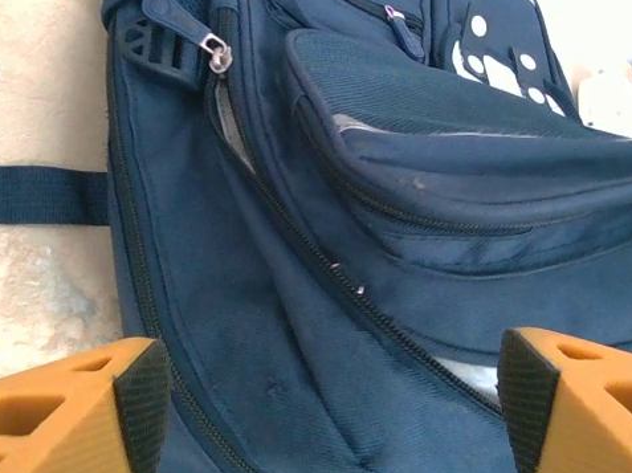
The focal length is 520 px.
how far do I still have to push forward to be even with the backpack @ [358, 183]
No need to be exact.
=> about 8 cm
